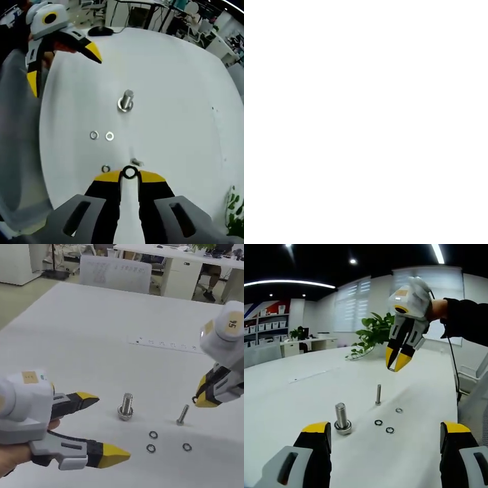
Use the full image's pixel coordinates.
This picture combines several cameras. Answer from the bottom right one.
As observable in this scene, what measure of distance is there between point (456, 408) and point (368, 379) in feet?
1.157

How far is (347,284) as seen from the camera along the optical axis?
388.9 cm

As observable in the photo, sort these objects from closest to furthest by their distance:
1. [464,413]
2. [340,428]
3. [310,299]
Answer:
[340,428], [464,413], [310,299]

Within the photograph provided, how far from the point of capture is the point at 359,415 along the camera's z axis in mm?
272

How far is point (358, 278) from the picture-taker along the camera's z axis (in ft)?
11.491

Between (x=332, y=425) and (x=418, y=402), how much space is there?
25.3 cm

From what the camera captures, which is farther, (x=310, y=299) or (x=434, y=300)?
(x=310, y=299)

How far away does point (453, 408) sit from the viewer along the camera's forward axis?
0.895ft

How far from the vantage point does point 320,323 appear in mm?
5258

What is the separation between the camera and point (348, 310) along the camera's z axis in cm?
395.2

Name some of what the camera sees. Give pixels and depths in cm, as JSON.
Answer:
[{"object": "large bolt", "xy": [341, 417], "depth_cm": 20.0}, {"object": "potted plant", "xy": [373, 334], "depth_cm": 84.5}]

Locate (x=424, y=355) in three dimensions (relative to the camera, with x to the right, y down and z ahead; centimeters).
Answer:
(63.9, -12.4, 118.1)

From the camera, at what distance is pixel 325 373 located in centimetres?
54.6

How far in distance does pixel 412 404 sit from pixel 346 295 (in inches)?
185.94

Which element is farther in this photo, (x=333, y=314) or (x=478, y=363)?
(x=333, y=314)

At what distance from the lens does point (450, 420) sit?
0.738ft

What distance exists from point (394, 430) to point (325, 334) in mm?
4115

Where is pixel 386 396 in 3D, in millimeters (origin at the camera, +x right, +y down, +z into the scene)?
(64, 97, 360)
